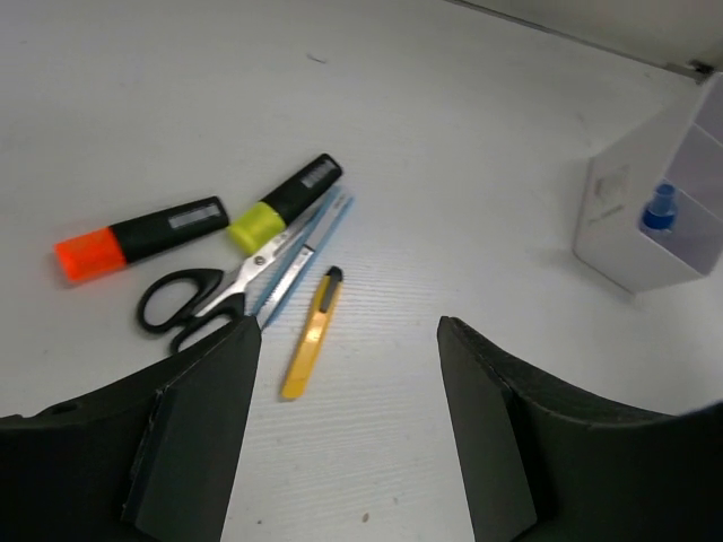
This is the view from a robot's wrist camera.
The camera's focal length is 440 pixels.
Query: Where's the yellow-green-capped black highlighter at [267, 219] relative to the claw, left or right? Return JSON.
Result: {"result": "left"}
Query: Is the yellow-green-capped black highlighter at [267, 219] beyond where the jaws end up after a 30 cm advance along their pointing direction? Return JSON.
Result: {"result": false}
